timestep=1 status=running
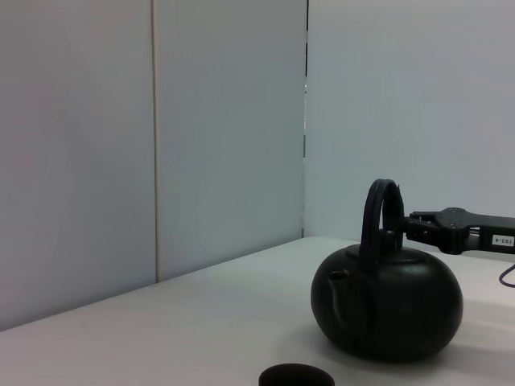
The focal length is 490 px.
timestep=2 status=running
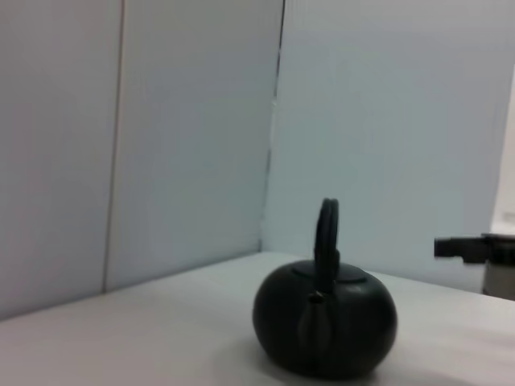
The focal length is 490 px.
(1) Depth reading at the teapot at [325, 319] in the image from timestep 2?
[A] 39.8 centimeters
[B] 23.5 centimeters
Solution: A
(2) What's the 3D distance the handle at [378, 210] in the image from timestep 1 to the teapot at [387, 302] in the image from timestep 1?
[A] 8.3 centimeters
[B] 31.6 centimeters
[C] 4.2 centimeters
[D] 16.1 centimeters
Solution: A
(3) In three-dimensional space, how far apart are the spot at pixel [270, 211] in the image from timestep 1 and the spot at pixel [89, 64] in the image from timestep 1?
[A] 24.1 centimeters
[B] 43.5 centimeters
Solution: B
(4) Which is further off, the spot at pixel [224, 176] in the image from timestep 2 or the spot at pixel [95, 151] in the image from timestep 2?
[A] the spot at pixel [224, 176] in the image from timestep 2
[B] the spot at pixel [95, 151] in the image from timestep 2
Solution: A
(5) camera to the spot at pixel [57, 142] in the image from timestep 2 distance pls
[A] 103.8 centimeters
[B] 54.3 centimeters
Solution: B
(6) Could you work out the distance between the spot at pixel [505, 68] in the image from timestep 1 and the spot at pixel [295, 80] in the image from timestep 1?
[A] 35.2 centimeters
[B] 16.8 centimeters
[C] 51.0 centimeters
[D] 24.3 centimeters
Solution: A
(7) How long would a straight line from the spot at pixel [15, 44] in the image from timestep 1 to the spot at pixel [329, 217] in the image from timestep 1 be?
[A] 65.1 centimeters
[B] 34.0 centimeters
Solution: A
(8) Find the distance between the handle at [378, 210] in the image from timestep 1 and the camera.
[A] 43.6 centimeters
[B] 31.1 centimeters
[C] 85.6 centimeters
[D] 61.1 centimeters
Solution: A
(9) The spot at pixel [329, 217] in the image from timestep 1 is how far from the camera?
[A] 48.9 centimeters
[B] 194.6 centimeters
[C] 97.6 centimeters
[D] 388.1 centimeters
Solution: C
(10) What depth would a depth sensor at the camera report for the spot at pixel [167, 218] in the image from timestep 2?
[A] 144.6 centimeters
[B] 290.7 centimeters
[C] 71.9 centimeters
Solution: C
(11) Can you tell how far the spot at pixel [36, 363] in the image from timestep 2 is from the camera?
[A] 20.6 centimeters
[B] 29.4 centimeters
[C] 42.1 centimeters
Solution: C
